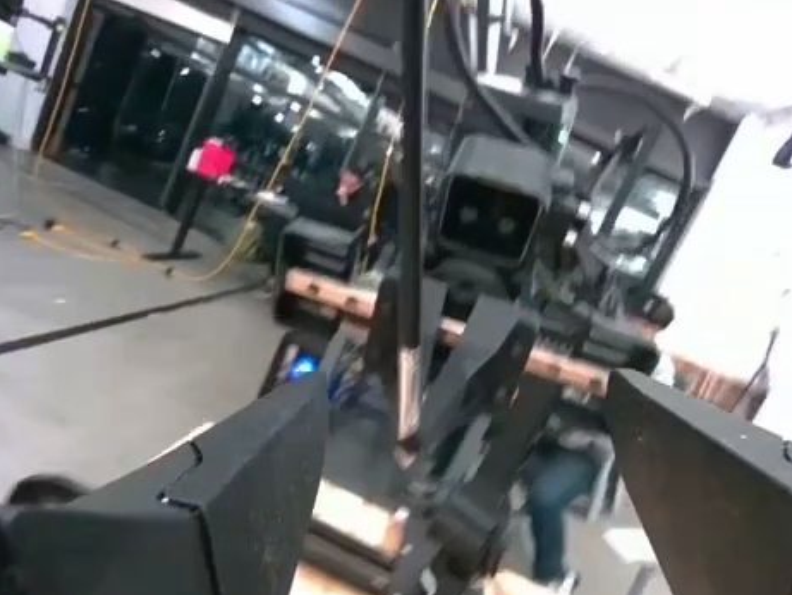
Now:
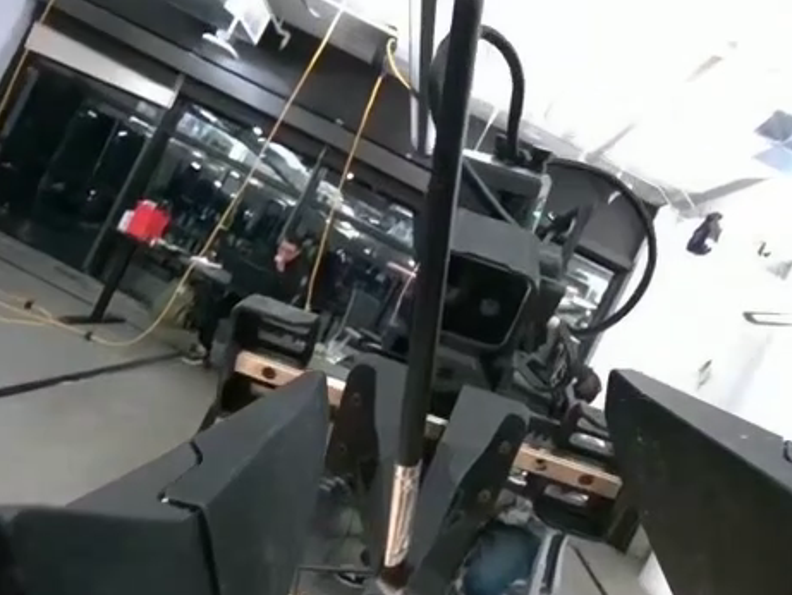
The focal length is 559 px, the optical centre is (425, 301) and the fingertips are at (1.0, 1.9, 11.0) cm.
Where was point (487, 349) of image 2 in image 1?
[506, 265]
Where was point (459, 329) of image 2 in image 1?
[483, 246]
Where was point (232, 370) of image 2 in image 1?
[283, 288]
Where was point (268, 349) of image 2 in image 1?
[314, 269]
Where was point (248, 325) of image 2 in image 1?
[295, 248]
